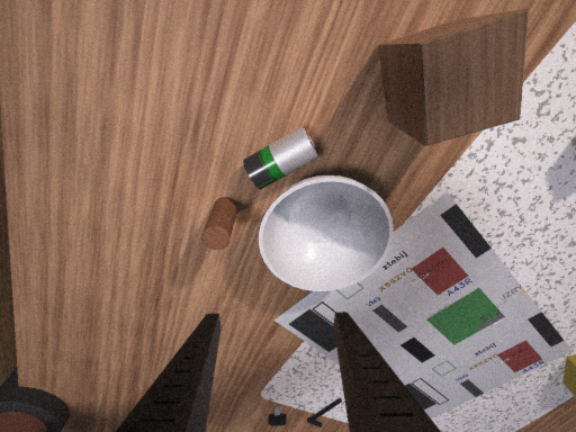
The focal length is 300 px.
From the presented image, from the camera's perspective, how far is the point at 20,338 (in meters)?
0.33

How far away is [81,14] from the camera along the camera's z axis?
190mm

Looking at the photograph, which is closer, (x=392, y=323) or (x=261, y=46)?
(x=261, y=46)

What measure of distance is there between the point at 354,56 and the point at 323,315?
244mm

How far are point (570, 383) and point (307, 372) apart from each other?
0.33 meters

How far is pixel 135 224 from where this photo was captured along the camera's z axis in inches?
10.38

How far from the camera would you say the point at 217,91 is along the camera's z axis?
215 mm

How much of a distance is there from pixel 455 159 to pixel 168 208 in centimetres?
23.9

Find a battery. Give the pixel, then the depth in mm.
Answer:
[280, 158], 213 mm

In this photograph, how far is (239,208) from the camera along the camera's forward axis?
260mm

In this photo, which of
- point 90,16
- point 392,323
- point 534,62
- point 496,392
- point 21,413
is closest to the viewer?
point 90,16

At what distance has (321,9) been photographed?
19.3cm

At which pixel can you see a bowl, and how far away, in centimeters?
(325, 233), 27.0 centimeters

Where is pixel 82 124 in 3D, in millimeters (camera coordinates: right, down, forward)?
(-150, -67, 222)

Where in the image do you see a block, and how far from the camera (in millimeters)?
(456, 77), 152 millimeters

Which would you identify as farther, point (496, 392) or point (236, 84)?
point (496, 392)

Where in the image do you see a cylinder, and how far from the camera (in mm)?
[219,224], 214 mm

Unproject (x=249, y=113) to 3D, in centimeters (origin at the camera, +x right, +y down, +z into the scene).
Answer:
(-2.8, -7.5, 22.2)

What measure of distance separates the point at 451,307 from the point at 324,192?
0.20m

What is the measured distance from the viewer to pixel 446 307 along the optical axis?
0.32 m

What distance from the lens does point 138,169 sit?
9.44 inches

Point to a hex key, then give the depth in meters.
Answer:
(322, 412), 0.404 meters
